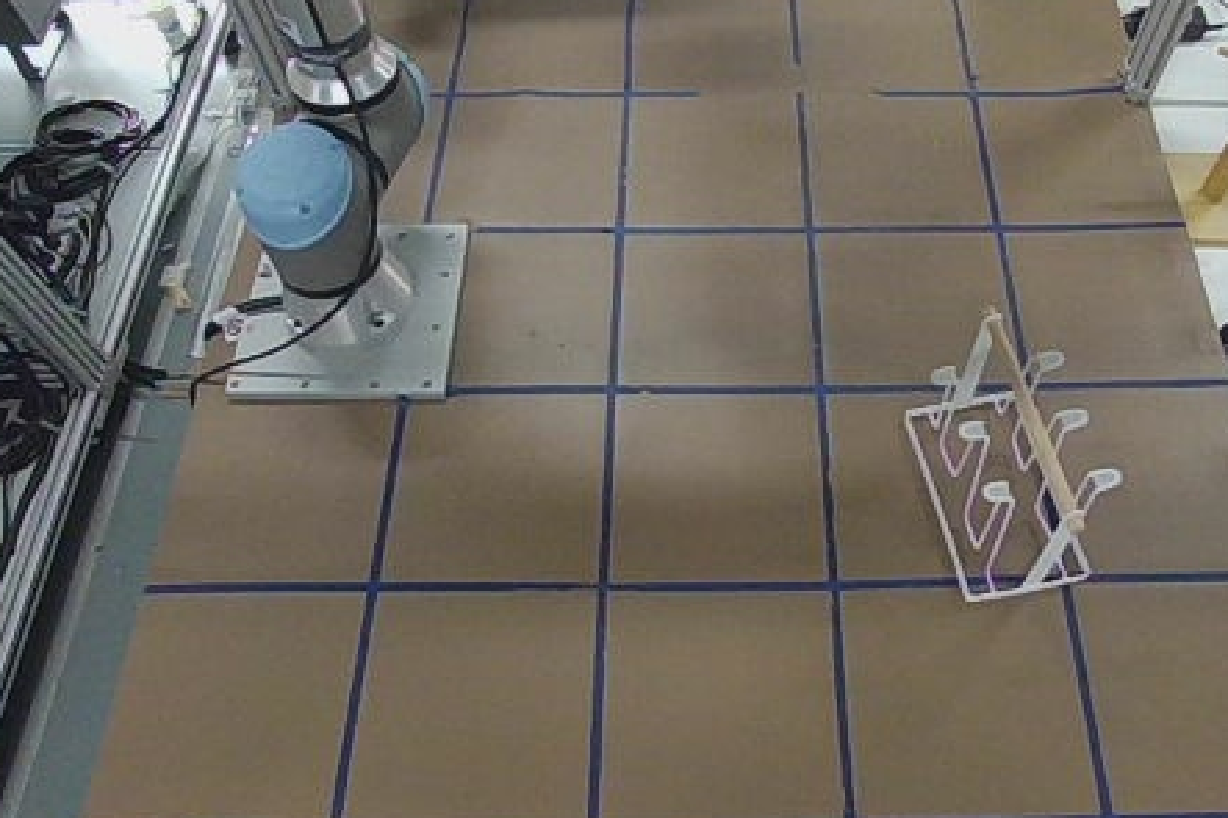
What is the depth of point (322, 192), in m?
1.021
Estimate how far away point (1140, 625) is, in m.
1.035
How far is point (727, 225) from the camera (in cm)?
130.3
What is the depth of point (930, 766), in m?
0.971
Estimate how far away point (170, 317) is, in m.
2.238
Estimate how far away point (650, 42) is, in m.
1.467
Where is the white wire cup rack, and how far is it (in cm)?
(993, 456), 113.6 cm
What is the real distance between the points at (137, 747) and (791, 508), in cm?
68.6
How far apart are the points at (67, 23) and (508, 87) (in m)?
1.679
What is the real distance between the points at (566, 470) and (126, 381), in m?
1.368
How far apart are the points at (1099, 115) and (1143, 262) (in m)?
0.257
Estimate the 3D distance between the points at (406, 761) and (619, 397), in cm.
44.8
